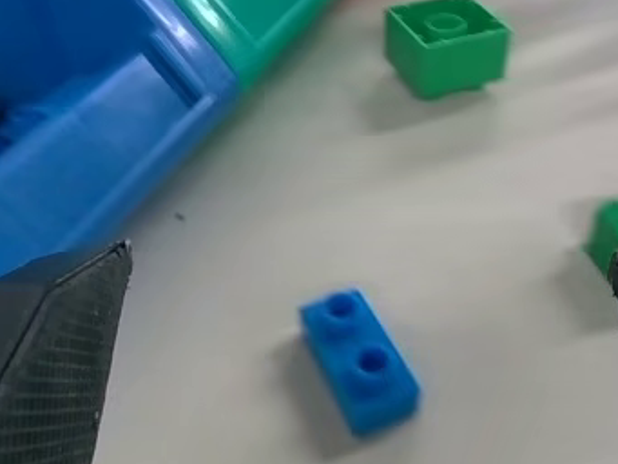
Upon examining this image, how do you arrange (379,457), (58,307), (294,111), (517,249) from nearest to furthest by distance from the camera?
1. (58,307)
2. (379,457)
3. (517,249)
4. (294,111)

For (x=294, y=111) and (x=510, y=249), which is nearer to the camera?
(x=510, y=249)

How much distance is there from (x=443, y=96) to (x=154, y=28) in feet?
0.349

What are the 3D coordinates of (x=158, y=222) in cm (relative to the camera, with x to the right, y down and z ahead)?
(-4.3, -0.3, 20.4)

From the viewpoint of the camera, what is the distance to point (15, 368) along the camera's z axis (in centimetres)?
6.6

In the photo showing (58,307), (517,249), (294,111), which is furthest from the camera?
(294,111)

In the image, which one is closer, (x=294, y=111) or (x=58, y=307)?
(x=58, y=307)

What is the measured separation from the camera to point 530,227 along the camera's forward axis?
0.193 meters

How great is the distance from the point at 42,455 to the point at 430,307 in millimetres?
118

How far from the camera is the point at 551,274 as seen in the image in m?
0.179

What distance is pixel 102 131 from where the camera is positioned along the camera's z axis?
164 millimetres

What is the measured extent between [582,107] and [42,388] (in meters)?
0.207

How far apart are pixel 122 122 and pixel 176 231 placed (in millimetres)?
42

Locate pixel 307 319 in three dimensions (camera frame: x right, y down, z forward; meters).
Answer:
(0.000, 0.020, 0.164)

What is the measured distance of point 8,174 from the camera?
14.6 centimetres

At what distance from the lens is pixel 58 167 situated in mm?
155

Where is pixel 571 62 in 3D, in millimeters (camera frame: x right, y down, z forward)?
(94, -61, 254)

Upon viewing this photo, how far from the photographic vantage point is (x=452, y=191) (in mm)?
207

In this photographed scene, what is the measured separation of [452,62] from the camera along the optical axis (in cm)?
23.3

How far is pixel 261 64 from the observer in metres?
0.205

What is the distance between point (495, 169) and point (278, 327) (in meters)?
0.085

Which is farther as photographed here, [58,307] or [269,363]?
[269,363]

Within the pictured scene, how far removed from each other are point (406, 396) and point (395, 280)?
4.0 centimetres
